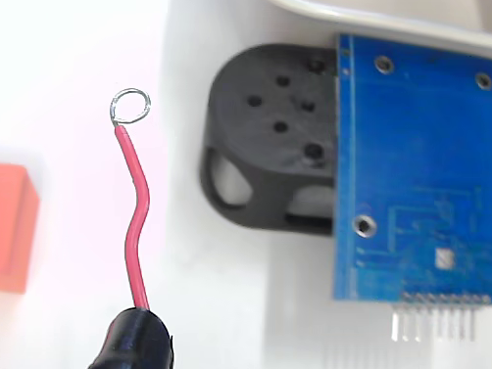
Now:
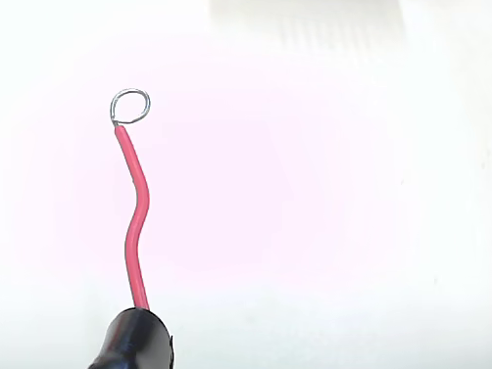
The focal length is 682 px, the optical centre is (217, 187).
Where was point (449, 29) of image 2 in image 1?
[476, 348]
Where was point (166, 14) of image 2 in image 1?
[224, 333]
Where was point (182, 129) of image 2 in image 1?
out of view
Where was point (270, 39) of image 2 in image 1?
[316, 368]
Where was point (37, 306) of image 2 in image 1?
out of view
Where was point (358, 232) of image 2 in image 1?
out of view
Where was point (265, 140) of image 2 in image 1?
out of view
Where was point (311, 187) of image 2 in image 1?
out of view
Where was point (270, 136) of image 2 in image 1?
out of view
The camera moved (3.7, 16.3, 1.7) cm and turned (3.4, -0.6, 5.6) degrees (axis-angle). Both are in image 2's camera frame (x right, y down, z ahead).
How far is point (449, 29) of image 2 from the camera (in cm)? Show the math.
Same point in image 1: (476, 348)
Lens distortion: too large to triangulate
Depth ≈ 29.3 cm
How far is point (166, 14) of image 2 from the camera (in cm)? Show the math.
Same point in image 1: (224, 333)
Lens distortion: too large to triangulate
Depth ≈ 29.1 cm
